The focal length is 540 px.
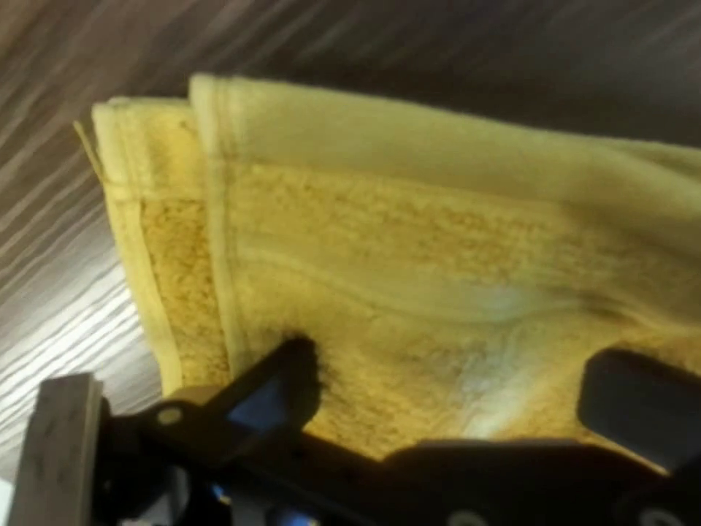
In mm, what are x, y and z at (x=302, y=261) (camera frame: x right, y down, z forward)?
(-12, 0, 130)

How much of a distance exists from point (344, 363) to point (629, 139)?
8.5 cm

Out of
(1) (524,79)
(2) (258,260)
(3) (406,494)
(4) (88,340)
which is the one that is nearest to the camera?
(3) (406,494)

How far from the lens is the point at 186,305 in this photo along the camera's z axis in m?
0.139

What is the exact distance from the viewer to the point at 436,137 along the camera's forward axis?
4.33 inches

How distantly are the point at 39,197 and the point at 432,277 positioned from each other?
0.102 meters

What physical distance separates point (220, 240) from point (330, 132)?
1.51 inches

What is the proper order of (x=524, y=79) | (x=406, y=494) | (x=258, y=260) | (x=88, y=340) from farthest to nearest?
1. (x=88, y=340)
2. (x=258, y=260)
3. (x=524, y=79)
4. (x=406, y=494)

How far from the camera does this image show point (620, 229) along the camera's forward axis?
4.65 inches

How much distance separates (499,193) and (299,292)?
5.3 centimetres

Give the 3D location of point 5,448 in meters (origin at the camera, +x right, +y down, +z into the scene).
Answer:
(-0.133, 0.072, 0.206)

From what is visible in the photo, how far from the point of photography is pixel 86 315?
0.518 feet

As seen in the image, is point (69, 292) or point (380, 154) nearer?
point (380, 154)

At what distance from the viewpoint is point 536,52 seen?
103 mm

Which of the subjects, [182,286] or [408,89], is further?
[182,286]

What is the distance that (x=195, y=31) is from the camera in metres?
0.108

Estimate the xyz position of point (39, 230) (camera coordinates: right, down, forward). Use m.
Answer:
(-0.083, -0.009, 0.143)

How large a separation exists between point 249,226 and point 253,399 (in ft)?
0.132

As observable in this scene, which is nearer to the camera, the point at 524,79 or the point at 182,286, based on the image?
the point at 524,79

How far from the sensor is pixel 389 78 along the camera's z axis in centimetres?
10.8

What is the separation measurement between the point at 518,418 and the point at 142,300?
0.104 meters

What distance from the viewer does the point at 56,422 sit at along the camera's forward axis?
9.3 centimetres

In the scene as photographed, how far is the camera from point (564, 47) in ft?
0.334
